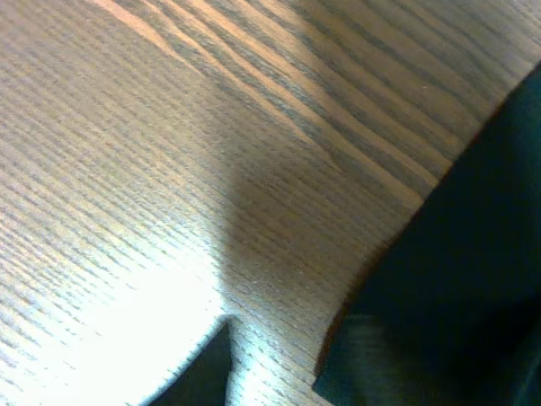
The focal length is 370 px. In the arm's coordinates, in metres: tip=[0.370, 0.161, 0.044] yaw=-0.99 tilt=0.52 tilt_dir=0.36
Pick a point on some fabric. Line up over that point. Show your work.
Fabric: pixel (500, 316)
Going straight down, the gripper lands at: (278, 292)
Gap right in the picture ≈ 0.095 m
Gap up in the picture ≈ -0.011 m
Picture right, in the arm's axes = (cos(yaw), sin(yaw)) = (cos(-0.99), sin(-0.99)) = (0.549, -0.836)
Picture up, in the arm's axes = (-sin(yaw), cos(yaw)) = (0.836, 0.549)
Move = gap right × picture right + gap up × picture up = 0.095 × (0.549, -0.836) + (-0.011) × (0.836, 0.549) = (0.043, -0.085) m
New position = tip + move = (0.370, 0.161) + (0.043, -0.085) = (0.413, 0.076) m
Length of the move = √(0.043² + (-0.085)²) = 0.095 m
Lined up before moving (within 0.02 m)? 0.095 ≥ 0.02, so no
